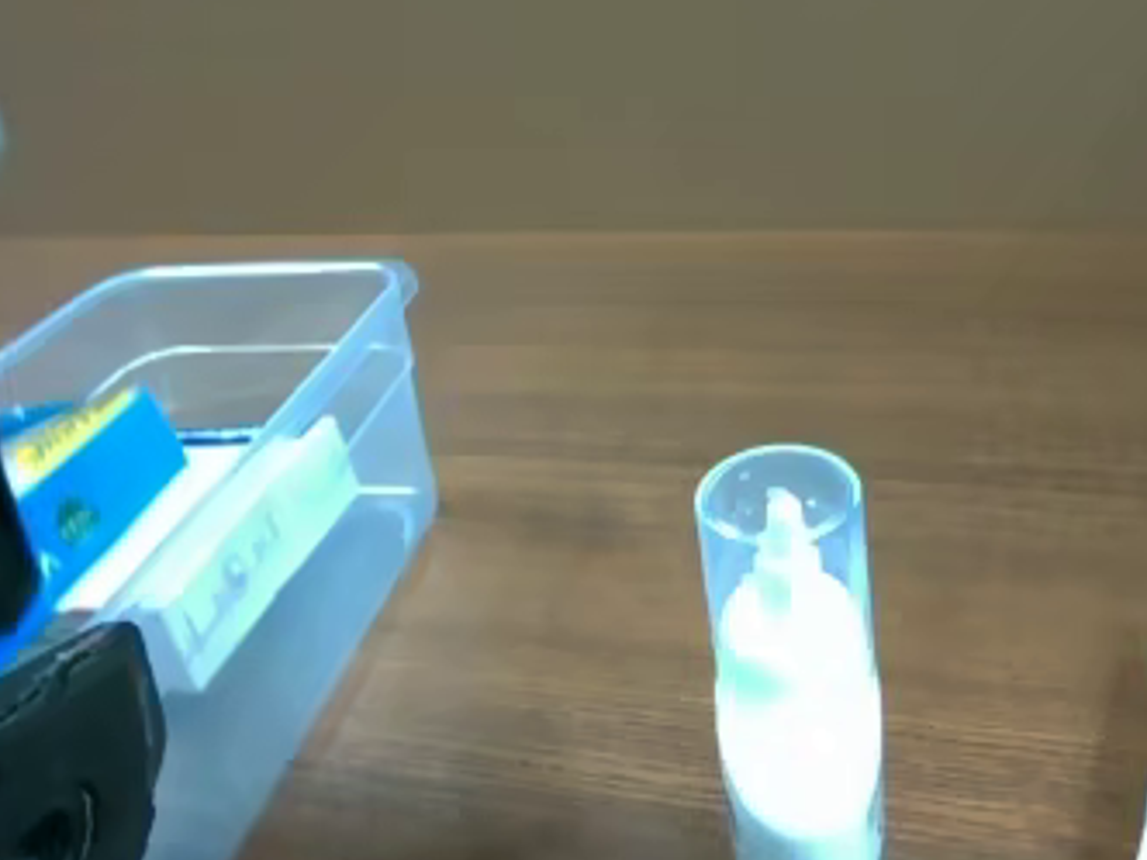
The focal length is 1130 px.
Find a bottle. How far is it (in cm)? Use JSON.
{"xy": [779, 495], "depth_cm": 19.5}
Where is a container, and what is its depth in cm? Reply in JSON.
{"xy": [264, 347], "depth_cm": 41.9}
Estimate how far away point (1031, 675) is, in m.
0.325
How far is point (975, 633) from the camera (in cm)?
34.1
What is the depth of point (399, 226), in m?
0.694
